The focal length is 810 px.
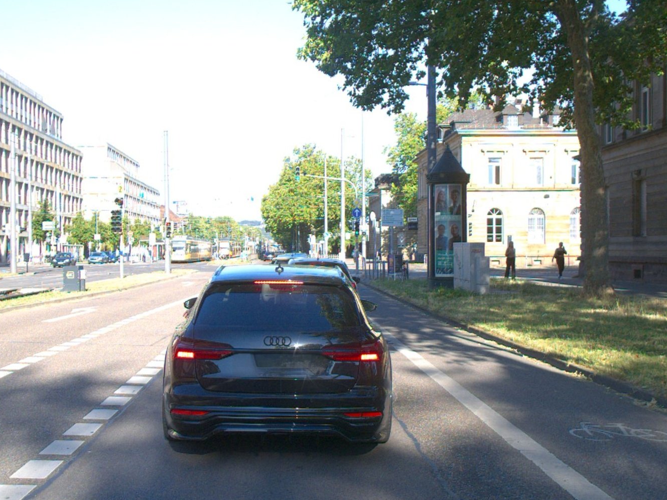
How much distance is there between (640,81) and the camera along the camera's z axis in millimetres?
26932

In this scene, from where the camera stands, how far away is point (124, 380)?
9.72 meters

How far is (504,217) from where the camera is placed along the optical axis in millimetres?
65729

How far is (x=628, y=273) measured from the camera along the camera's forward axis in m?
33.0

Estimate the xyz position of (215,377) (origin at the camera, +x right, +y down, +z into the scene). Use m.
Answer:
(-0.87, 0.89, 5.91)

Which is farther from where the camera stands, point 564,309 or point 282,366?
point 564,309

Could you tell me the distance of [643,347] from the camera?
1203cm

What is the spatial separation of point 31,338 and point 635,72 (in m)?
20.5

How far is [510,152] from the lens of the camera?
216 feet

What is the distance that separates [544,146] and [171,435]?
6349 centimetres

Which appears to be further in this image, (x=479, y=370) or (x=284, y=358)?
(x=479, y=370)

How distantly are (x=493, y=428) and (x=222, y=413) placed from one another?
2.75m

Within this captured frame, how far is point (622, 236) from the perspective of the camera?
33.8 m

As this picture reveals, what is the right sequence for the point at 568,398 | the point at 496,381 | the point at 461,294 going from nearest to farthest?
the point at 568,398, the point at 496,381, the point at 461,294

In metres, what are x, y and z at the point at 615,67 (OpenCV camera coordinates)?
(8.12, -5.04, 23.89)

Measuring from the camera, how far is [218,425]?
5.81m

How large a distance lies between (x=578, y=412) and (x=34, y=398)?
220 inches

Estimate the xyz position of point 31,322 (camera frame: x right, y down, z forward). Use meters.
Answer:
(-6.45, 1.48, 17.02)

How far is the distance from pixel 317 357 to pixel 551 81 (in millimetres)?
19941

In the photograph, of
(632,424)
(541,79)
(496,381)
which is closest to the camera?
(632,424)

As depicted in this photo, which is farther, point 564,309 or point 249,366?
point 564,309

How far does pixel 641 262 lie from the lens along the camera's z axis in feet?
105

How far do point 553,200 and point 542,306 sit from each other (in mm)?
47648
